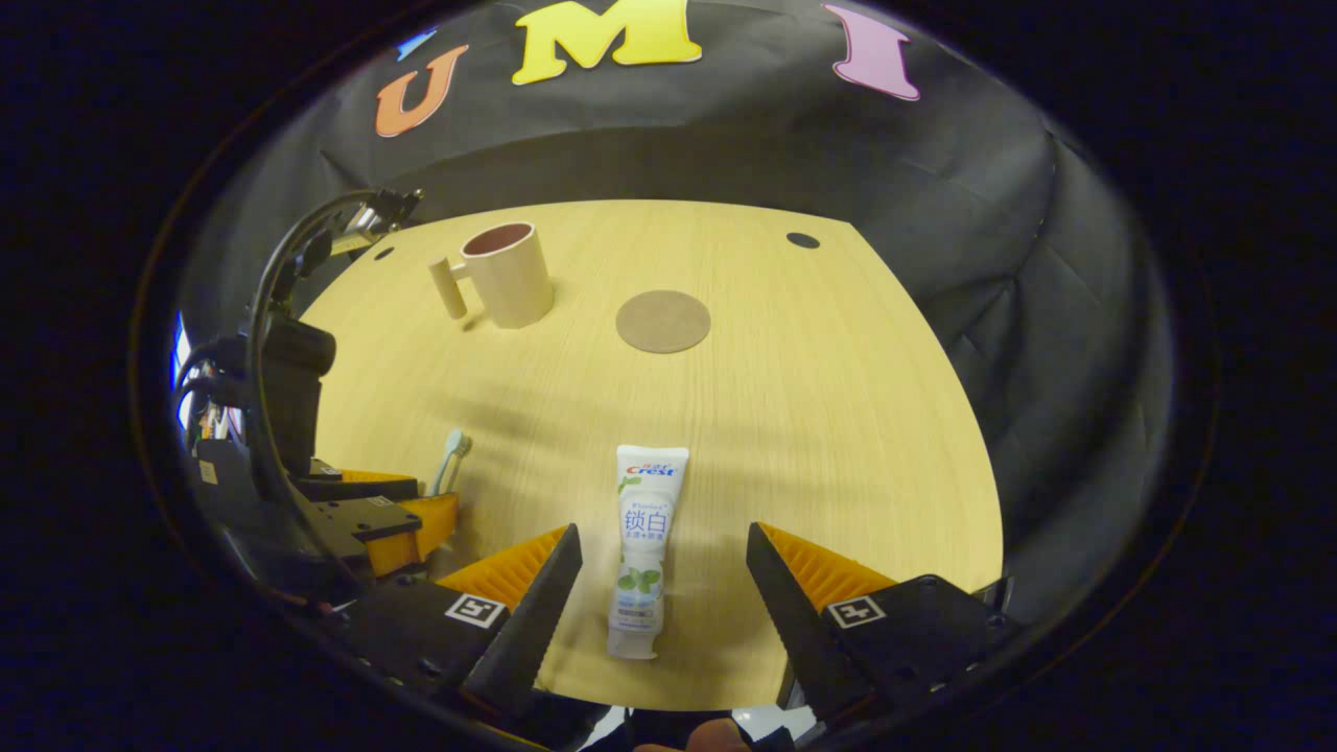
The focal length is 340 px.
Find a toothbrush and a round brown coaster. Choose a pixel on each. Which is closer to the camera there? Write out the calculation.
Toothbrush: at (456, 442), depth ≈ 22.3 cm
Round brown coaster: at (661, 316), depth ≈ 32.2 cm
Depths: 22.3 < 32.2
Answer: toothbrush
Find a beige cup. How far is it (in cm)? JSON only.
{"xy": [503, 264], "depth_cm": 25.1}
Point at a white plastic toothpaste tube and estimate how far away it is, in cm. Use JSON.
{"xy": [652, 468], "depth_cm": 19.8}
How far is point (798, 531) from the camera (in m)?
0.196
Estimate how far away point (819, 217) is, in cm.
51.2
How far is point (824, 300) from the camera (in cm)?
35.1
